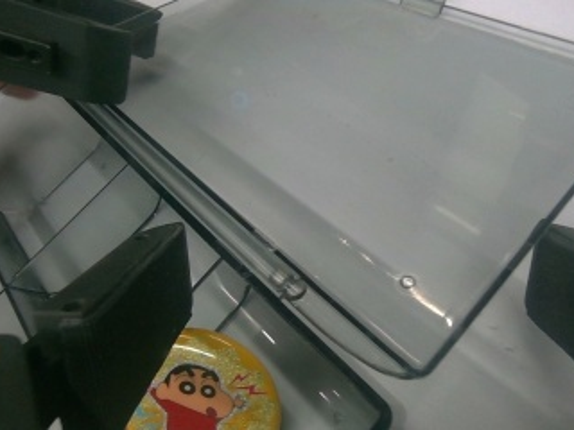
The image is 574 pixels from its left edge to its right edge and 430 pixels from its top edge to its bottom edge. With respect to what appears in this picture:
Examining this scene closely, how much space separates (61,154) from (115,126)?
10.4cm

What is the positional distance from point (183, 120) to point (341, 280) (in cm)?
11.0

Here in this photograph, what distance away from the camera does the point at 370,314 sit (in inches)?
4.56

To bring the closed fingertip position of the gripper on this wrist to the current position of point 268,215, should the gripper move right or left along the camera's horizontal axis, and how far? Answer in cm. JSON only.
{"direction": "left", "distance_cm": 2.4}

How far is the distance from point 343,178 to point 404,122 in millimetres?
31

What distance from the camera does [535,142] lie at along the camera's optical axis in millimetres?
121

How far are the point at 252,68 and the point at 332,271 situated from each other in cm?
11.0

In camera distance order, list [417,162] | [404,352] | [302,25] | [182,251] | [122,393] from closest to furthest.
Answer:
[122,393] → [182,251] → [404,352] → [417,162] → [302,25]

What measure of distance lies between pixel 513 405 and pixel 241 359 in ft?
0.228

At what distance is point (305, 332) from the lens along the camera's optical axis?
0.117m

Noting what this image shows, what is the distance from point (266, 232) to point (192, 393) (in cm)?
6.0

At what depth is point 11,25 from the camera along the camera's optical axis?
0.363 ft

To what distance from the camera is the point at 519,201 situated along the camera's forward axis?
0.115m

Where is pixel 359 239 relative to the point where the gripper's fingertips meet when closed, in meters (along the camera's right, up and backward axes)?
(0.007, -0.002, -0.017)

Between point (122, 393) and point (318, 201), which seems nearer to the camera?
point (122, 393)

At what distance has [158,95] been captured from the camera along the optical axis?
20.0 centimetres

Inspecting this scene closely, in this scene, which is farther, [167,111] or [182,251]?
[167,111]

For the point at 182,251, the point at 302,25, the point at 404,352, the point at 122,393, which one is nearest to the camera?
the point at 122,393

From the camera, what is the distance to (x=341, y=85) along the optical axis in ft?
0.527

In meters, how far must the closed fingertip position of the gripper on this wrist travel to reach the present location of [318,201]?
0.031

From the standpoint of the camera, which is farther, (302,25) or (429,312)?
(302,25)

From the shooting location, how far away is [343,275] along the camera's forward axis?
124mm

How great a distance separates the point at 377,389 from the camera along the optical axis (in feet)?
0.347

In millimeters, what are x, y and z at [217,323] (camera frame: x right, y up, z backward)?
(-23, -36, -131)

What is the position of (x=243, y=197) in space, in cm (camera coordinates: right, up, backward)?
(-1.7, 0.7, -15.3)

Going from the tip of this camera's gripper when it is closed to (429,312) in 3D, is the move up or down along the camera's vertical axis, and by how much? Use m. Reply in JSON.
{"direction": "down", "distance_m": 0.022}

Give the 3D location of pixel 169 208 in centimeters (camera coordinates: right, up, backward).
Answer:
(-4.7, 0.3, -16.0)
